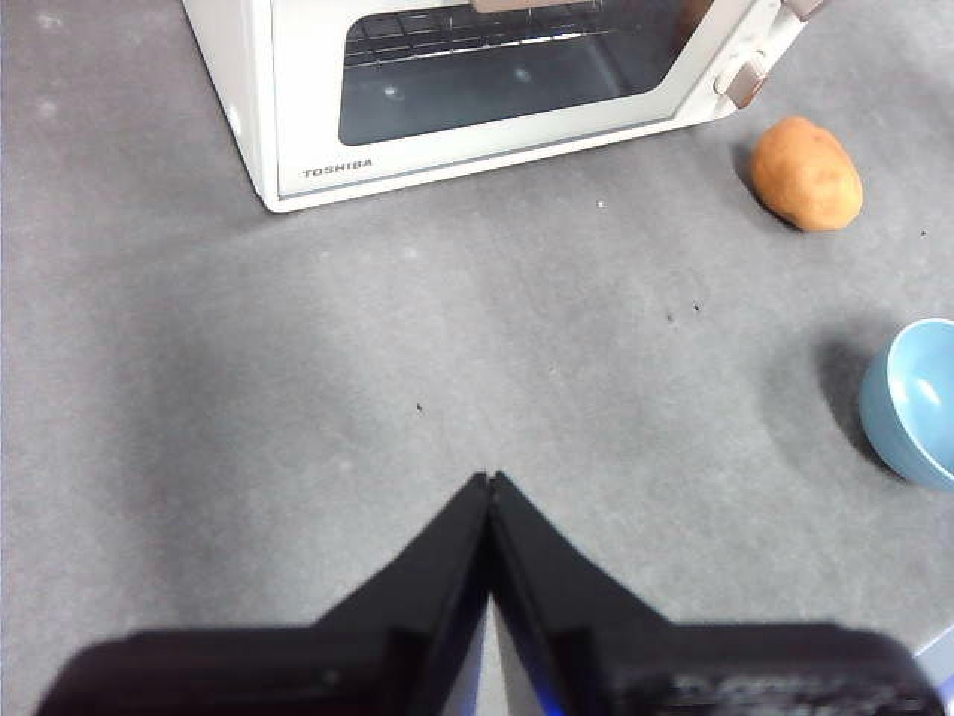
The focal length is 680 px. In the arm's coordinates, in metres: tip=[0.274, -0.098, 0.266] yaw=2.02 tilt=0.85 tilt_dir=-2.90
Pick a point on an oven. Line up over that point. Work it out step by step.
Oven: pixel (492, 76)
Where the gripper would land: (378, 641)
Error right in the picture ≈ 0.052 m
Error up in the picture ≈ 0.371 m
Picture right, in the arm's axes = (cos(yaw), sin(yaw)) = (cos(2.02), sin(2.02)) = (-0.434, 0.901)
Picture up, in the arm's axes = (-sin(yaw), cos(yaw)) = (-0.901, -0.434)
Move = error right × picture right + error up × picture up = 0.052 × (-0.434, 0.901) + 0.371 × (-0.901, -0.434) = (-0.357, -0.114) m
New position = tip + move = (0.274, -0.098) + (-0.357, -0.114) = (-0.083, -0.212) m
Length of the move = √((-0.357)² + (-0.114)²) = 0.375 m
Lined up before the move (within 0.02 m)? 0.375 ≥ 0.02, so no
